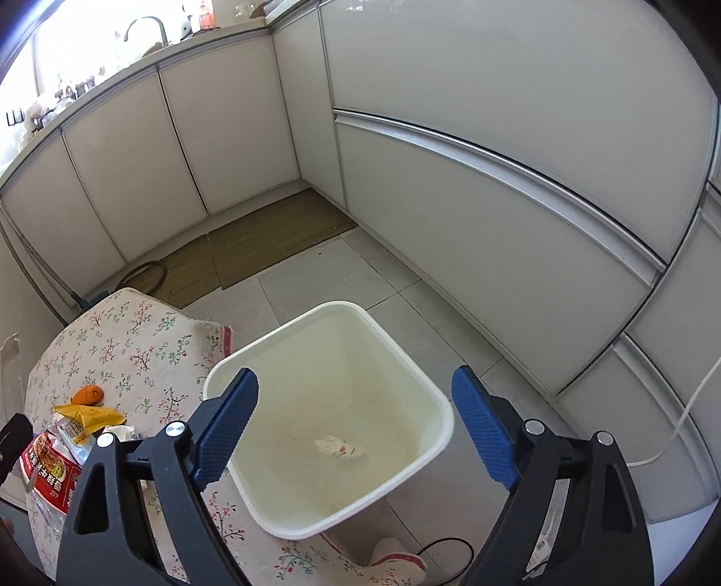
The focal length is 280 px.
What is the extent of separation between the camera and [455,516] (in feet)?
1.165

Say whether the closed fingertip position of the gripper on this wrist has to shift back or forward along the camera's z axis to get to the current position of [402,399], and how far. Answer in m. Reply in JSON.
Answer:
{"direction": "forward", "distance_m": 0.218}

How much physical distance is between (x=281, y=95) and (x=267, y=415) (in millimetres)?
1000

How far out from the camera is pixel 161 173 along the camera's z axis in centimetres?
72.4

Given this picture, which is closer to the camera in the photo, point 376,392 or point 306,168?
point 376,392

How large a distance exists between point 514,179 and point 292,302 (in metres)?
0.591

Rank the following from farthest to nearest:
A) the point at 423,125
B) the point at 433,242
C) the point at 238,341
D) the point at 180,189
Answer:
1. the point at 180,189
2. the point at 238,341
3. the point at 433,242
4. the point at 423,125

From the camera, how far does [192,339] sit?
34.4 centimetres

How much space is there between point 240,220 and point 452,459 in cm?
108.8

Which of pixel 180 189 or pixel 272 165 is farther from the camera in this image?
pixel 272 165

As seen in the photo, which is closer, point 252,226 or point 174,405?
point 174,405

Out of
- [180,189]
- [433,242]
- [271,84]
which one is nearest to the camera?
[433,242]

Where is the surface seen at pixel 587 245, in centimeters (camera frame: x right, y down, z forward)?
(27.0, -6.1, 23.5)

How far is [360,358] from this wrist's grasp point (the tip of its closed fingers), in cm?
27.2

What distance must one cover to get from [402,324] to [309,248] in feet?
1.325

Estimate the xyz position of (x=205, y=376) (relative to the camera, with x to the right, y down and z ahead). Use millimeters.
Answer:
(-191, 100, 308)

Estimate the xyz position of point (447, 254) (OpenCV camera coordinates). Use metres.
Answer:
(0.176, -0.082, 0.505)

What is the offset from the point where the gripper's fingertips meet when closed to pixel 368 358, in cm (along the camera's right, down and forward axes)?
(1.7, 4.6, 24.7)

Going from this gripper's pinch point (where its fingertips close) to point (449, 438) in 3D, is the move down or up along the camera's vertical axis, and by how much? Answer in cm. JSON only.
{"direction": "down", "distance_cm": 9.3}

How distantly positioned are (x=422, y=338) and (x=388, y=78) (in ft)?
1.765

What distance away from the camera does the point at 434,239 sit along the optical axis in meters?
0.520

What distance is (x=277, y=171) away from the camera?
984 mm

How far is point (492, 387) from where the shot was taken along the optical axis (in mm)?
506

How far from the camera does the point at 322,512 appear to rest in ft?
1.139

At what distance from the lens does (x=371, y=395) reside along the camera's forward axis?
465 mm

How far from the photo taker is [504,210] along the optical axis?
33.4cm

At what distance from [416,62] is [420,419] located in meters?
0.518
